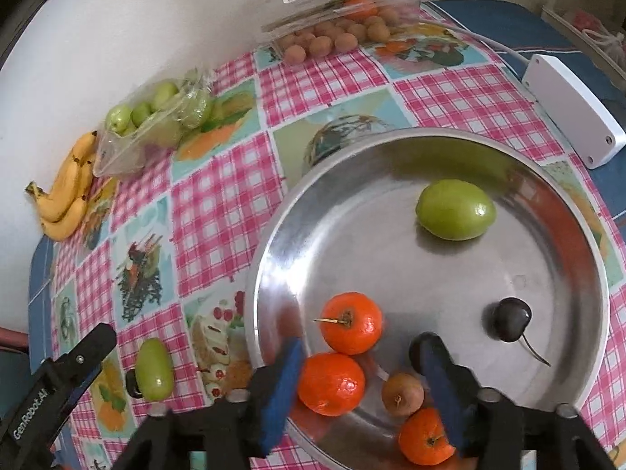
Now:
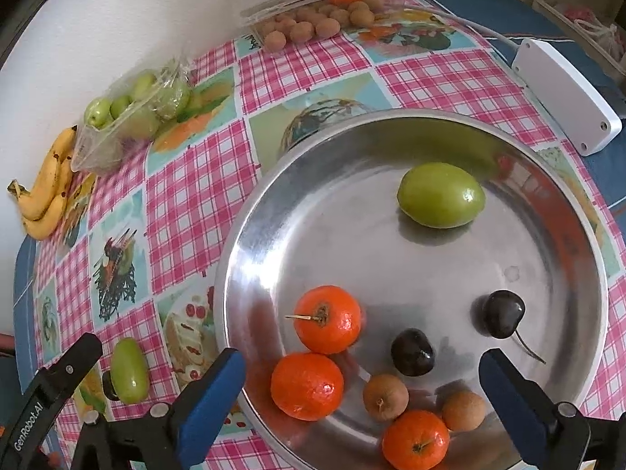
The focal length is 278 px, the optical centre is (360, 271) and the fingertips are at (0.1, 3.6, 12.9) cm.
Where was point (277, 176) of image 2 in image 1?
[304, 189]
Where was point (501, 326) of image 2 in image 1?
[509, 331]
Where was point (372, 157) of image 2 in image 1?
[392, 173]
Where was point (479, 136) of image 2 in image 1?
[490, 153]
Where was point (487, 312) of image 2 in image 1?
[496, 318]
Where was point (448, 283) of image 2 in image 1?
[461, 291]
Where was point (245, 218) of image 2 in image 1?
[275, 228]
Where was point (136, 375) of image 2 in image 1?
[161, 373]
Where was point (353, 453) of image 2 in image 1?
[372, 447]
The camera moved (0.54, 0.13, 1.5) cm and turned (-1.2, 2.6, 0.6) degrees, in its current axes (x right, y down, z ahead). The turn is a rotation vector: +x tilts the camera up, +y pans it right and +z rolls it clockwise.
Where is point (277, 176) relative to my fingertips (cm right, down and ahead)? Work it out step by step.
Same point in image 1: (304, 189)
Lens distortion: too large to triangulate
Depth ~ 15.5 cm
Right of the camera ~ -5.0 cm
Down from the camera ~ -5.7 cm
From the fingertips = (right, down, depth) - fingertips = (-5.0, -5.7, 15.5) - (0.1, 3.6, 12.9) = (-5.1, -9.3, 2.6) cm
Would closing now pinch that exact spot? no
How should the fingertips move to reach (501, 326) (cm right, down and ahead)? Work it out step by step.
Same point in image 1: (509, 331)
Lens distortion: too large to triangulate
Depth ~ 13.9 cm
Right of the camera ~ 7.9 cm
Down from the camera ~ 3.0 cm
From the fingertips = (right, down, depth) - fingertips = (7.9, 3.0, 13.9) - (0.1, 3.6, 12.9) = (7.8, -0.6, 1.0) cm
Would closing now pinch that exact spot? no
